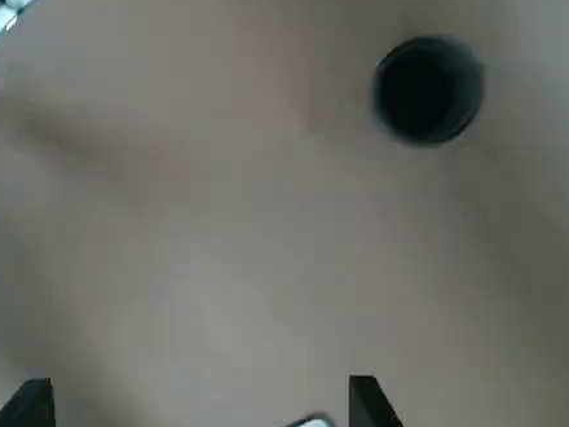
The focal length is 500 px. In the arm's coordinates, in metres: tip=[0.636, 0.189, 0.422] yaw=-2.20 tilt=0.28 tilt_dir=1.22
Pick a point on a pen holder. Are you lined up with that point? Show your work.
Pen holder: at (428, 88)
Going straight down, the gripper lands at: (327, 182)
Error right in the picture ≈ 0.097 m
Error up in the picture ≈ 0.098 m
Picture right, in the arm's axes = (cos(yaw), sin(yaw)) = (cos(-2.20), sin(-2.20)) = (-0.589, -0.808)
Picture up, in the arm's axes = (-sin(yaw), cos(yaw)) = (0.808, -0.589)
Move = error right × picture right + error up × picture up = 0.097 × (-0.589, -0.808) + 0.098 × (0.808, -0.589) = (0.022, -0.136) m
Goal = tip + move = (0.636, 0.189) + (0.022, -0.136) = (0.658, 0.053) m
Length of the move = √(0.022² + (-0.136)²) = 0.138 m
Lined up (within 0.02 m)? 0.138 ≥ 0.02, so no
